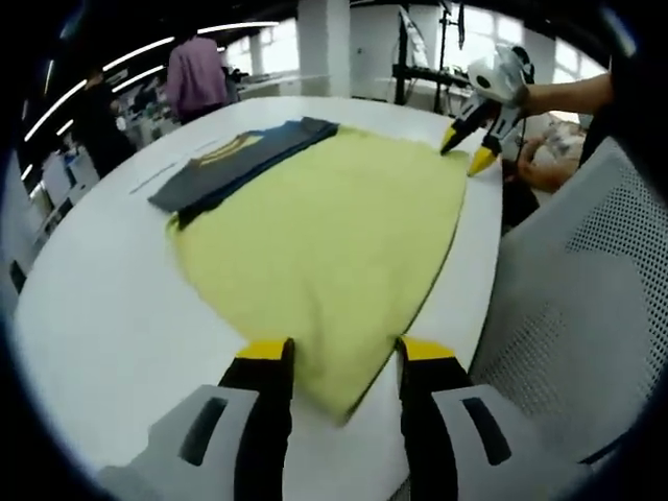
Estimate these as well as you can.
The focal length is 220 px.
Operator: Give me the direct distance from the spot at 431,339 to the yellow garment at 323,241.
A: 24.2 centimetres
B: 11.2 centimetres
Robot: B: 11.2 centimetres
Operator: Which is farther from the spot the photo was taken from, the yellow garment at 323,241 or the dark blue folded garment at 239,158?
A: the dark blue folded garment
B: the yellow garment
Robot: A: the dark blue folded garment
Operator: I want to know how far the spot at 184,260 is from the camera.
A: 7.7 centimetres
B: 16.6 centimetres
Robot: B: 16.6 centimetres
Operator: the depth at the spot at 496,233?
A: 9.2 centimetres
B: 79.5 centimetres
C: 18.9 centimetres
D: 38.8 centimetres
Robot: C: 18.9 centimetres
